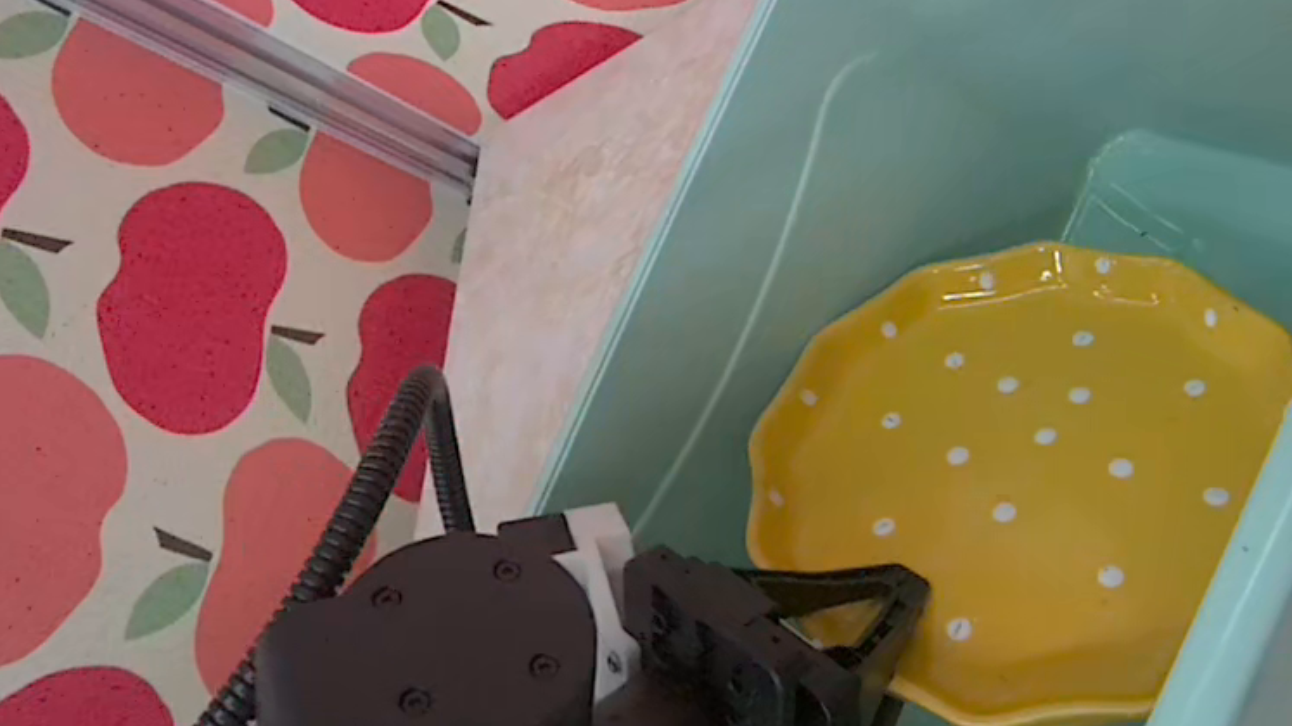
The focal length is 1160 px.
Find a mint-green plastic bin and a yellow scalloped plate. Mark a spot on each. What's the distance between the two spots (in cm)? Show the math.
Mint-green plastic bin: at (1201, 61), depth ≈ 41.8 cm
Yellow scalloped plate: at (1016, 429), depth ≈ 43.4 cm
Gap in the image plane ≈ 14.1 cm
Depth gap = 43.4 − 41.8 = 1.6 cm
Straight-line distance = √(gap in the image plane² + depth gap²) = √(14.1² + 1.6²) = 14.2 cm
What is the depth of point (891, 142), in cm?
49.0
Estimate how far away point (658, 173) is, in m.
0.81
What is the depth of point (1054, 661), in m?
0.37
